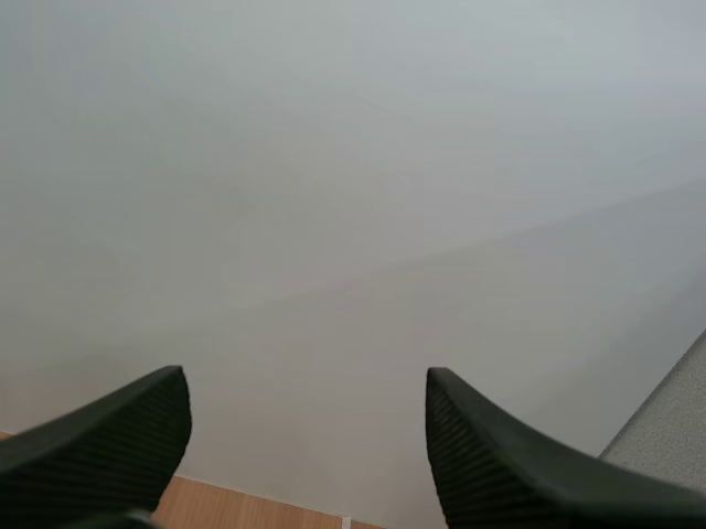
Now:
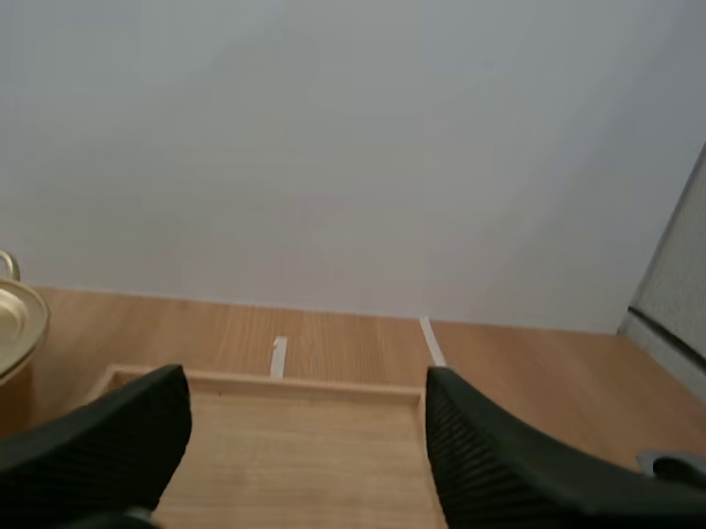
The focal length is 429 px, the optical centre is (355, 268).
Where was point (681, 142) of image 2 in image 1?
[593, 437]
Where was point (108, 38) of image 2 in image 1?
[119, 296]
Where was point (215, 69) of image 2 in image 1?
[203, 331]
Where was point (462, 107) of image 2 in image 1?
[407, 387]
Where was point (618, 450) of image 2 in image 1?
out of view
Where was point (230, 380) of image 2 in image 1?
out of view
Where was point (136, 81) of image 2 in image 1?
[136, 325]
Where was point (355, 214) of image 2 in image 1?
[303, 439]
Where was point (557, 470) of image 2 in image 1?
on the gripper
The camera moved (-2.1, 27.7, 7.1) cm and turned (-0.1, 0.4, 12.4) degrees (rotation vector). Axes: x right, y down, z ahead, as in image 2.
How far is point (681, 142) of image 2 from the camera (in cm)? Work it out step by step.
Same point in image 1: (593, 437)
Lens distortion: small
Corrected for the turn = (593, 437) rotated by (0.1, -0.4, -12.4) degrees = (619, 381)
Disparity in y = 381 - 142 = 239 px
Pixels from centre = 381 - 268 = 113 px
Depth = (focal length * move down - pixels from centre * move ahead) / disparity = (429 * 27.7 - 113 * 7.1) / 239 = (11883.3 - 802.3) / 239 = 11081 / 239 = 46.4 cm
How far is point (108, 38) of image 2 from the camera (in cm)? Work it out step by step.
Same point in image 1: (119, 296)
Lens distortion: small
Corrected for the turn = (119, 296) rotated by (0.1, -0.4, -12.4) degrees = (127, 346)
Disparity in y = 346 - 38 = 308 px
Pixels from centre = 346 - 268 = 78 px
Depth = (focal length * move down - pixels from centre * move ahead) / disparity = (429 * 27.7 - 78 * 7.1) / 308 = (11883.3 - 553.8) / 308 = 11329.5 / 308 = 36.8 cm
